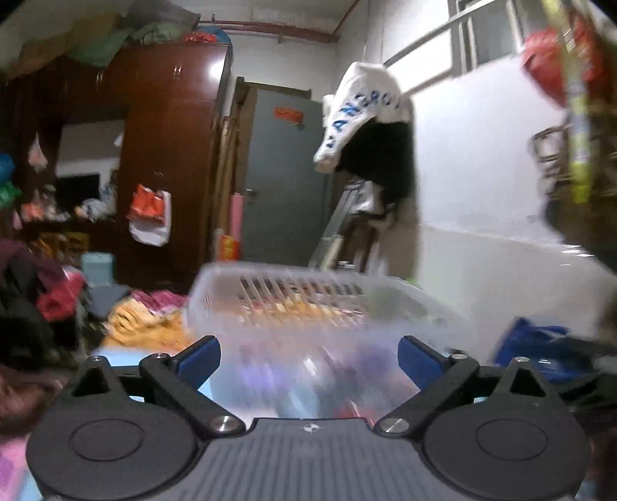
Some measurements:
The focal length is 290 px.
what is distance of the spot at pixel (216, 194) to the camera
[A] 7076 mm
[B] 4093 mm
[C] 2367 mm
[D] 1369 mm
[C] 2367 mm
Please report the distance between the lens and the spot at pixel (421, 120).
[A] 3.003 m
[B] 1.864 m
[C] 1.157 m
[C] 1.157 m
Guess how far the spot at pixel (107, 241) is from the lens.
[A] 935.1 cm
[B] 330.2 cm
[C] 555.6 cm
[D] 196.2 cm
[D] 196.2 cm
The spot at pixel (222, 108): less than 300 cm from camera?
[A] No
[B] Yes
[B] Yes
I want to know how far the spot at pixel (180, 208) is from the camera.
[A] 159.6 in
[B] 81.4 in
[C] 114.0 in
[B] 81.4 in
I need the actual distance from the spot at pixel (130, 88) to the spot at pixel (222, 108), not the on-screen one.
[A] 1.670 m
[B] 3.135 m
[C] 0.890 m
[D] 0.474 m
[C] 0.890 m
